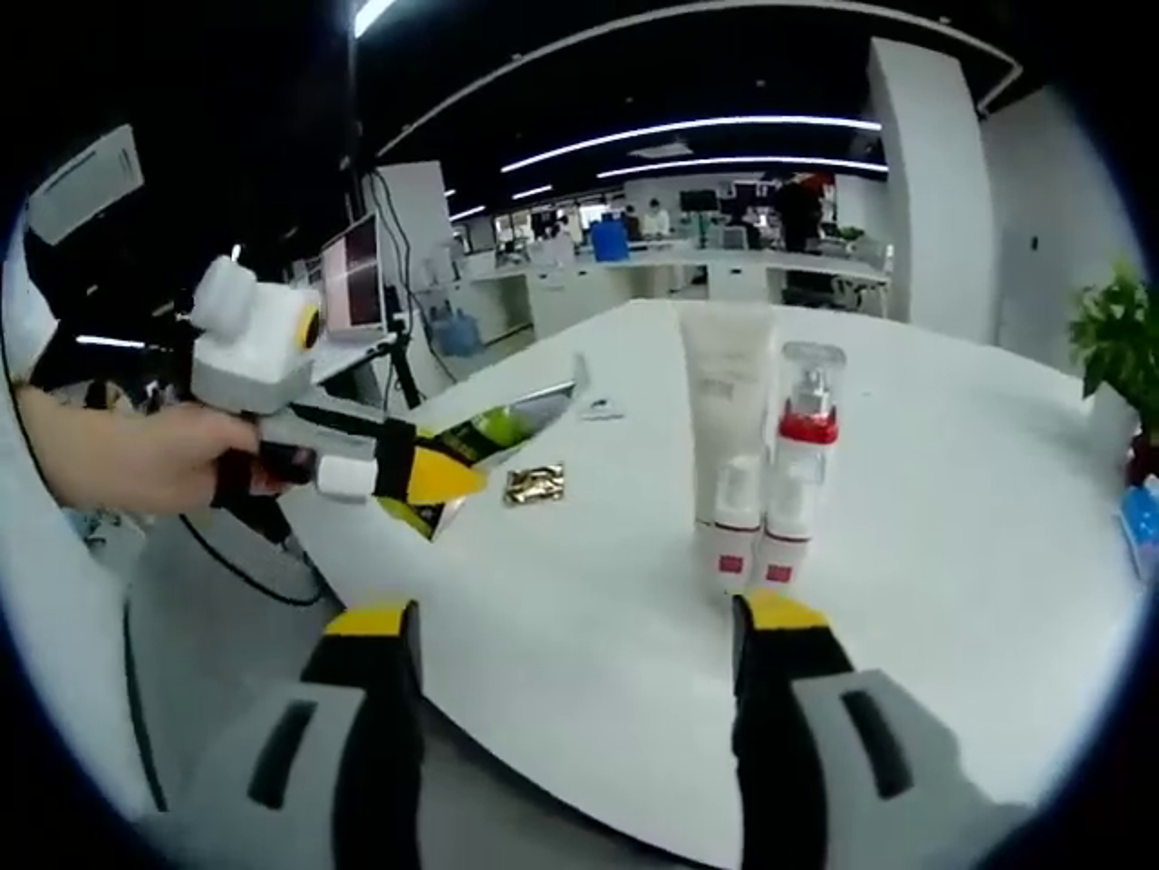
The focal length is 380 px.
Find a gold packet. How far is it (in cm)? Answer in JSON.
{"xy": [535, 483], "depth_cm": 39.9}
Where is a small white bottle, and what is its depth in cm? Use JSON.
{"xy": [734, 526], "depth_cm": 19.2}
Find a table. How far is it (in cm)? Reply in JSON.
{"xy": [580, 635], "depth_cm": 23.4}
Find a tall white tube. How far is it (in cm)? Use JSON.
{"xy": [725, 408], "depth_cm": 21.7}
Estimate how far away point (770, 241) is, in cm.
332.9
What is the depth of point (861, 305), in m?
2.458
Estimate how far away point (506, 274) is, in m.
3.135
